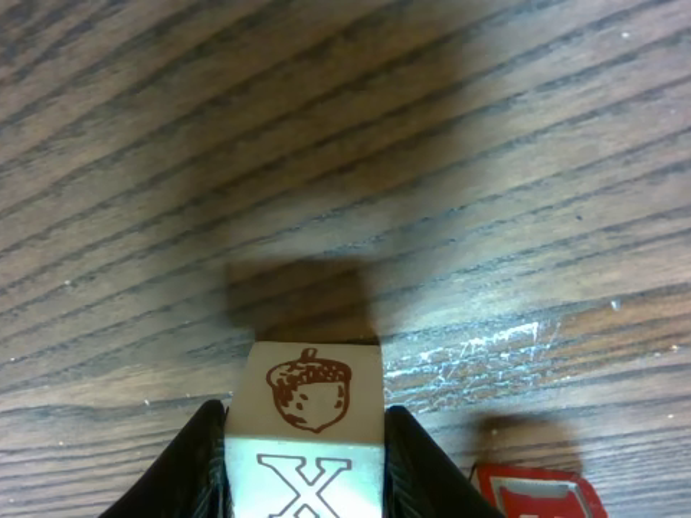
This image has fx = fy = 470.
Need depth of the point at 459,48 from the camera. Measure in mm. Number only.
82
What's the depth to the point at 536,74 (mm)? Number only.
83
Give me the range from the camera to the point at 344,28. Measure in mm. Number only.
81
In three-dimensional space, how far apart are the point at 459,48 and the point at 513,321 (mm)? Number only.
59
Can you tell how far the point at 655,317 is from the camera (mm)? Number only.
104
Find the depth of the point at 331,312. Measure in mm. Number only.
107
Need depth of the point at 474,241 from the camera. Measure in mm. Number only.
98
